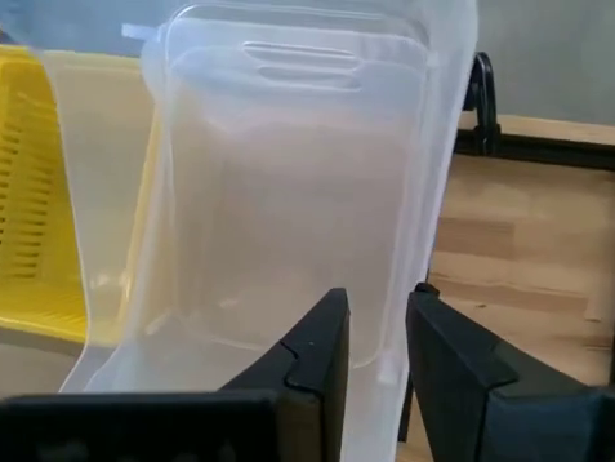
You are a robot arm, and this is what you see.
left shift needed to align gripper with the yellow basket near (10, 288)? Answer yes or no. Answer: Yes
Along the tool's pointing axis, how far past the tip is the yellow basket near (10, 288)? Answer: About 0.140 meters
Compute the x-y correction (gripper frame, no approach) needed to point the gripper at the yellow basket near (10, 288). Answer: Left by 0.221 meters and down by 0.070 meters
